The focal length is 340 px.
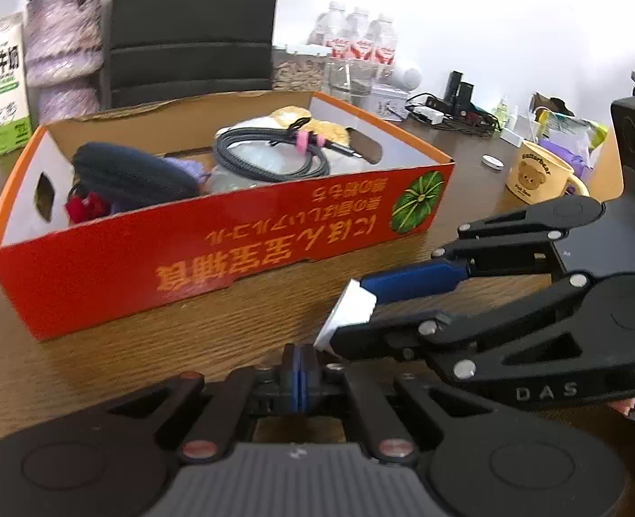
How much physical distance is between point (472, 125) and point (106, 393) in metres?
0.92

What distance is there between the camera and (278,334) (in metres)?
0.18

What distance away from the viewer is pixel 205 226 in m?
0.16

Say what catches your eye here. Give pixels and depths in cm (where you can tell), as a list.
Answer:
- paper bag [607, 169]
- zip pouch [133, 177]: 13.1 cm
- vase [62, 54]: 29.7 cm
- mug [535, 177]: 40.0 cm
- wooden table [34, 372]: 12.8 cm
- coiled cable [271, 155]

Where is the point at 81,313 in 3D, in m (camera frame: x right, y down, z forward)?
(-0.129, 0.030, 0.148)

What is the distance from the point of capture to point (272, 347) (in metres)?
0.18

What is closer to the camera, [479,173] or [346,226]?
[346,226]

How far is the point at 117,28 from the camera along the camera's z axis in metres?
0.33

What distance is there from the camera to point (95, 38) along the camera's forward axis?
33.2cm

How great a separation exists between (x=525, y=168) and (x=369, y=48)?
402mm

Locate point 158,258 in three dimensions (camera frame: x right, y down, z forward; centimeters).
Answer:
(-8.1, -0.1, 15.7)

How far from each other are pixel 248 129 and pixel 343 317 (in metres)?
0.18

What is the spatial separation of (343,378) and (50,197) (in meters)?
0.25

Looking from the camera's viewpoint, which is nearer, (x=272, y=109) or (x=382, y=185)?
(x=382, y=185)

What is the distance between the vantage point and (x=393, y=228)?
0.865ft

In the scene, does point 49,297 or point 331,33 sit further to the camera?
point 331,33

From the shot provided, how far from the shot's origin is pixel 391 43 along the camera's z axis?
0.61m

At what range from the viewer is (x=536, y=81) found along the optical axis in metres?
0.93
